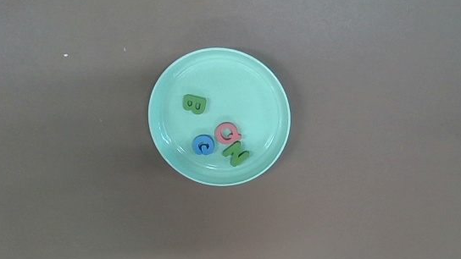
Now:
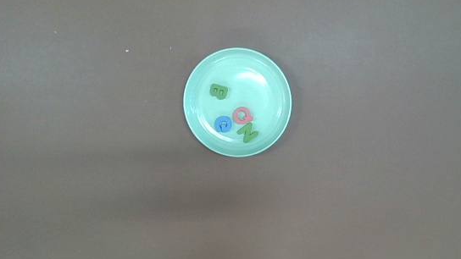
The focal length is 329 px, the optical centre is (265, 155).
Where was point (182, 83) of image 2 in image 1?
[145, 94]
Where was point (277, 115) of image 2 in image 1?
[272, 130]
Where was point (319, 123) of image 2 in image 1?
[325, 137]
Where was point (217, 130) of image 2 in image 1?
[196, 153]
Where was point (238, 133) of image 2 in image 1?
[224, 155]
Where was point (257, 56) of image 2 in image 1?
[241, 56]
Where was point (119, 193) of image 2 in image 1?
[83, 229]
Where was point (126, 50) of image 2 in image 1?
[65, 54]
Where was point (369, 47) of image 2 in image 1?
[391, 37]
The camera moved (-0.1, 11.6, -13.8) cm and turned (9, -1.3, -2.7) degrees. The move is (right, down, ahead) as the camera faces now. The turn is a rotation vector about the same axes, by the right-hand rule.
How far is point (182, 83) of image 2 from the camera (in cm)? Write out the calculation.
Same point in image 1: (145, 94)
Lens distortion: small
Without the rotation = (145, 94) rotated by (-9, 1.3, 2.7) degrees = (157, 141)
Disparity in y = 141 - 83 = 58 px
Pixels from centre = 141 - 155 = -14 px
Depth = (focal length * move down - pixels from centre * move ahead) / disparity = (329 * 11.6 - (-14) * (-13.8)) / 58 = (3816.4 - 193.2) / 58 = 3623.2 / 58 = 62.5 cm
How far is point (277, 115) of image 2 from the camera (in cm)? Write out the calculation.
Same point in image 1: (272, 130)
Lens distortion: small
Without the rotation = (272, 130) rotated by (-9, 1.3, 2.7) degrees = (279, 182)
Disparity in y = 182 - 115 = 67 px
Pixels from centre = 182 - 155 = 27 px
Depth = (focal length * move down - pixels from centre * move ahead) / disparity = (329 * 11.6 - 27 * (-13.8)) / 67 = (3816.4 - (-372.6)) / 67 = 4189 / 67 = 62.5 cm
